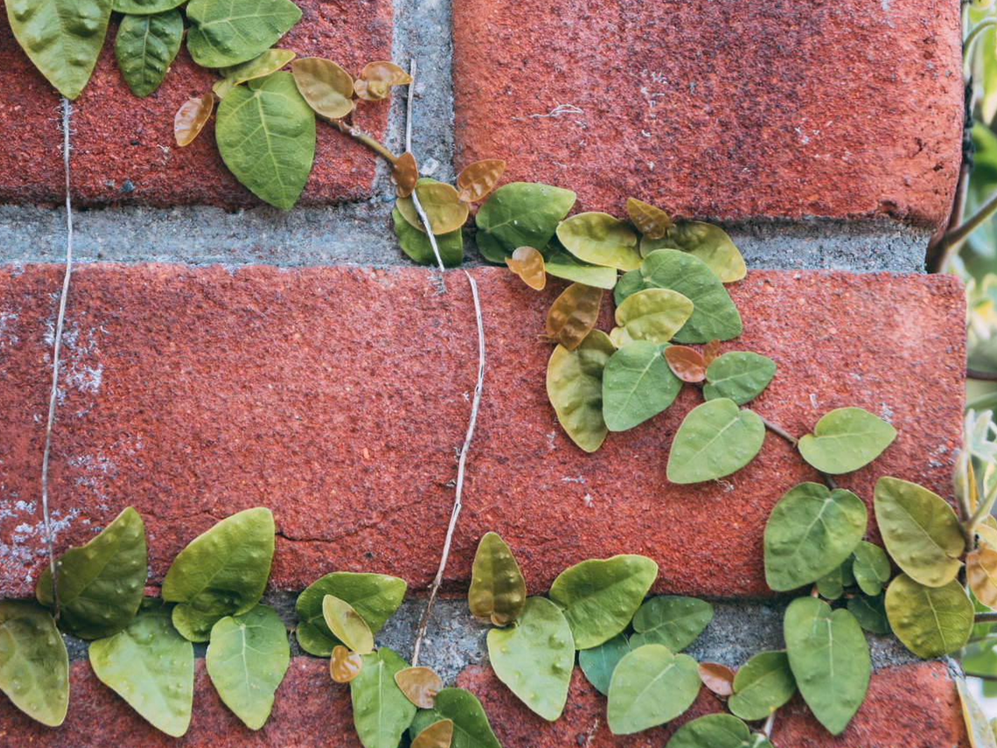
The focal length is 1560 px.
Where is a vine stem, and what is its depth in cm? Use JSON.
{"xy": [59, 348], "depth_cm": 30.2}
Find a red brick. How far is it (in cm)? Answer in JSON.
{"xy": [355, 417], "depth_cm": 30.1}
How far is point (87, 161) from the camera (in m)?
0.306
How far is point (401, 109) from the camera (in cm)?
30.9
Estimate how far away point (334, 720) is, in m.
0.297
